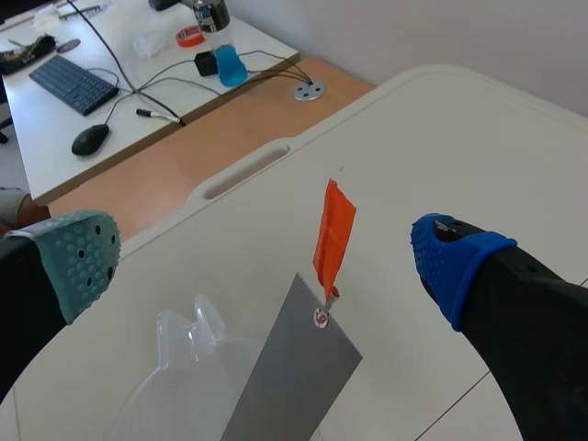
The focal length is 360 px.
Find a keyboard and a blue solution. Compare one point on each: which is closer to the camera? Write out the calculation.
Keyboard: at (78, 87), depth ≈ 97.9 cm
Blue solution: at (231, 68), depth ≈ 84.7 cm
Compare the depths: 84.7 < 97.9
Closer to the camera: blue solution
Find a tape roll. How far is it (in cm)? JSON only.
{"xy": [188, 37], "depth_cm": 104.4}
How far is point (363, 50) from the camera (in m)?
0.734
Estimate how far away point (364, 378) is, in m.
0.233
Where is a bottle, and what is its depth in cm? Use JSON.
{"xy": [213, 16], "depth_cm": 73.6}
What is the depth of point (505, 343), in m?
0.077
